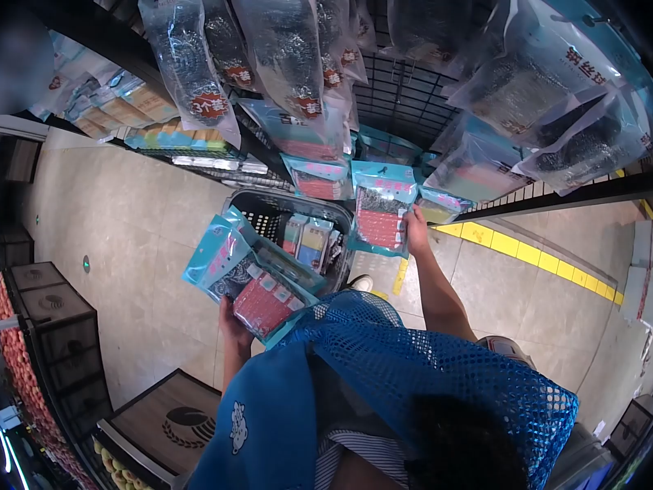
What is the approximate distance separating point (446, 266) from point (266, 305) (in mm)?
1081

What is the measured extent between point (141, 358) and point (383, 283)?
6.595 feet

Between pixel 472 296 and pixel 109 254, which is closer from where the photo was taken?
pixel 472 296

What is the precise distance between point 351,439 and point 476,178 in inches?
15.68

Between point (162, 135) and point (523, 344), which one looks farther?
point (523, 344)

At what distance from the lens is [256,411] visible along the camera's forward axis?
0.196 metres

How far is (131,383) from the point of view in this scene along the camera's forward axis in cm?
160.2

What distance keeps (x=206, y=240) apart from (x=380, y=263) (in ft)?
3.302

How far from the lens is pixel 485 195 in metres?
0.396

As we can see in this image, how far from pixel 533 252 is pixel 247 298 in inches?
61.38

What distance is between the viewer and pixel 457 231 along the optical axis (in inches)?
47.24

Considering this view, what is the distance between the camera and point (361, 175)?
0.560 meters

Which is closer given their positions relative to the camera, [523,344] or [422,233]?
[422,233]

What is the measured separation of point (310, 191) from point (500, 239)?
1.137 m

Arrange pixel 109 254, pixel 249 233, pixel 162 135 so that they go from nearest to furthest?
pixel 249 233 → pixel 162 135 → pixel 109 254

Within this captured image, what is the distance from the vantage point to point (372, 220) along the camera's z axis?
0.570 m

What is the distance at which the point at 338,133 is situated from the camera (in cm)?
37.1

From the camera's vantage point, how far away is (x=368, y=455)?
13.0 centimetres

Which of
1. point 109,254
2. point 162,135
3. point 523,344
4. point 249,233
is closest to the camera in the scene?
point 249,233

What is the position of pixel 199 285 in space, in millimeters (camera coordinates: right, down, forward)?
(-236, 73, 418)

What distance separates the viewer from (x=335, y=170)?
0.582m

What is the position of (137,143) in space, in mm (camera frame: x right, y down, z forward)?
(-521, -289, 505)

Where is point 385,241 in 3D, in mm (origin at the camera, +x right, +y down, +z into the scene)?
(138, -9, 576)
